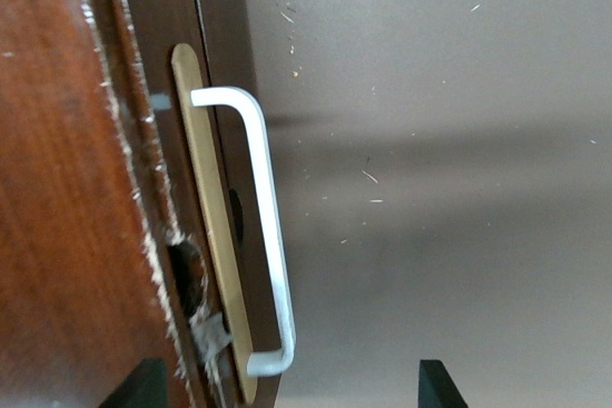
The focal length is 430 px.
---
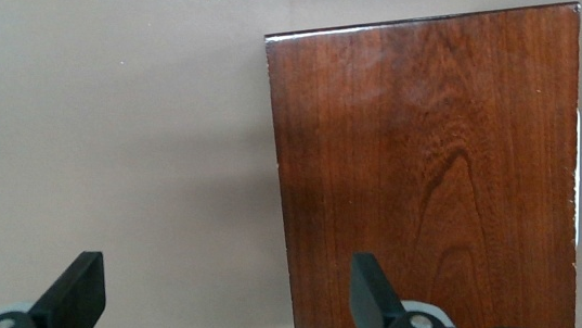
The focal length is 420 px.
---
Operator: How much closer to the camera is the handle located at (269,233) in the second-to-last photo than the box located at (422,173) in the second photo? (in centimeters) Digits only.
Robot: 14.3
